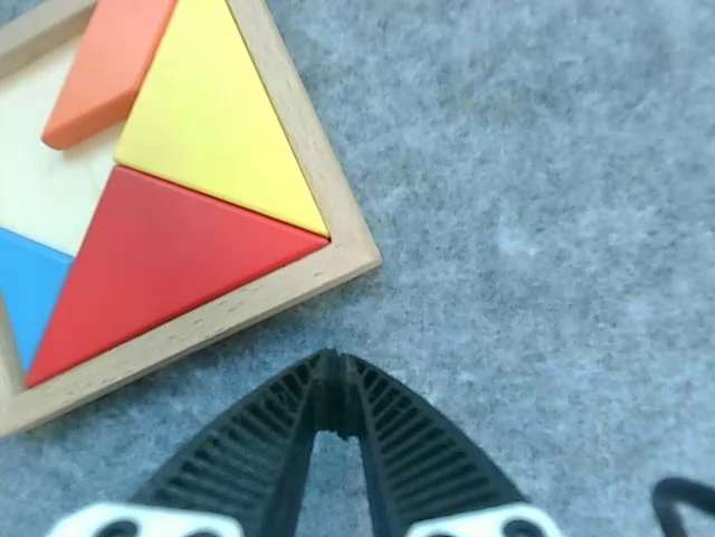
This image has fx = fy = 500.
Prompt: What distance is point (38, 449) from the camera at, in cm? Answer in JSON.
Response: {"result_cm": 14.8}

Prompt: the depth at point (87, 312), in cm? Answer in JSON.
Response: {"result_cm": 14.0}

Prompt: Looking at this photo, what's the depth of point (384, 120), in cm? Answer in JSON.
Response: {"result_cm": 14.4}

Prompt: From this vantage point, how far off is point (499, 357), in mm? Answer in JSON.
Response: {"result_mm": 130}

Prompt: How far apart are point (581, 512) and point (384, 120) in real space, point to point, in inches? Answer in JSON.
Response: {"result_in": 4.5}

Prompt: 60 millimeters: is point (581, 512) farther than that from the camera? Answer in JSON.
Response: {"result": true}

